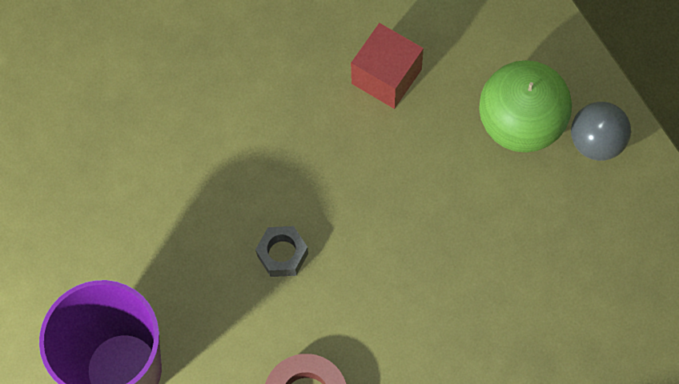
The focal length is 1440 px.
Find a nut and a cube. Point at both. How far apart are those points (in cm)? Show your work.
Nut: at (278, 237), depth ~ 103.0 cm
Cube: at (387, 66), depth ~ 104.4 cm
Offset in the image plane ~ 14.6 cm
Depth offset = 104.4 - 103.0 = 1.4 cm
Straight-line distance = sqrt(offset in the image plane**2 + depth offset**2) = sqrt(14.6**2 + 1.4**2) = 14.7 cm
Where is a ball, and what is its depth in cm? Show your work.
Position in the image: (600, 130)
Edges: (571, 131), (630, 131)
Span in the image = 630 - 571 = 59 px
True span ~ 4.2 cm
Depth = focal length * true span / span in the image = 1440 * 4.2 / 59 = 102.5 cm
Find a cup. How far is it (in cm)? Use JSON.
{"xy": [101, 336], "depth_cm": 100.6}
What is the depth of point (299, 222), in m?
1.046
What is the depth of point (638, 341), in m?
1.012
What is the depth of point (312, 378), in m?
1.008
